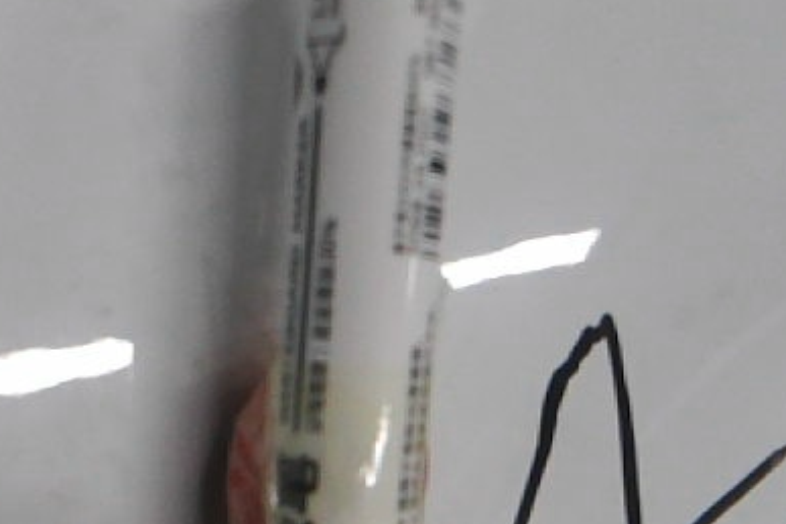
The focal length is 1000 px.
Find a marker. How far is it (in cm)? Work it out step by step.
Position in the image: (378, 53)
Opposite edges: (268, 431), (426, 444)
Apparent size = sqrt((426 - 268)^2 + (444 - 431)^2) = 159 px
Physical size ≈ 1.5 cm
Depth = focal length * physical size / apparent size = 1000 * 1.5 / 159 = 9.4 cm
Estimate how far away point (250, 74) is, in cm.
10.2
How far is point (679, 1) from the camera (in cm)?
12.9
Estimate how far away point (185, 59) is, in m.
0.098
